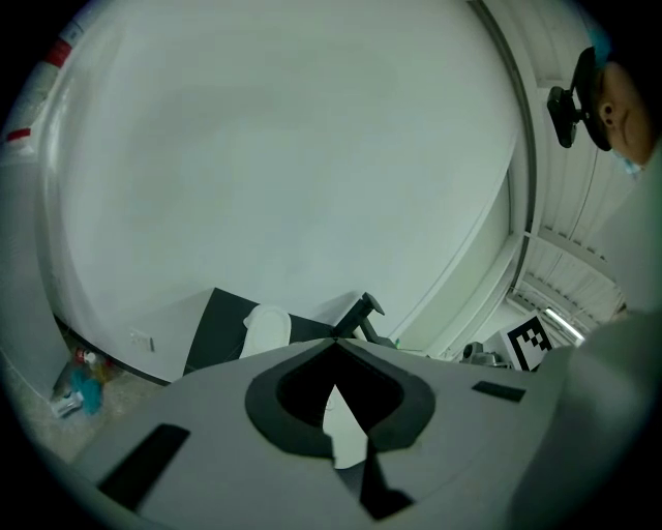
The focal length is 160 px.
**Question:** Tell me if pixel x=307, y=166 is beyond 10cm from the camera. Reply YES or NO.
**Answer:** YES

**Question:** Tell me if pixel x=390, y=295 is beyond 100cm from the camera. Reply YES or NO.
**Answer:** NO

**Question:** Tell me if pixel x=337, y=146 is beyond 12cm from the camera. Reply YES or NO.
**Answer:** YES

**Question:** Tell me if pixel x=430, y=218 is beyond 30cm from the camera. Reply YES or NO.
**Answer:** YES

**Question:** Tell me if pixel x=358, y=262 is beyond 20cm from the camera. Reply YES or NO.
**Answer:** YES

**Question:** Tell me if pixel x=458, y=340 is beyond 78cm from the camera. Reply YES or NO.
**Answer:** YES

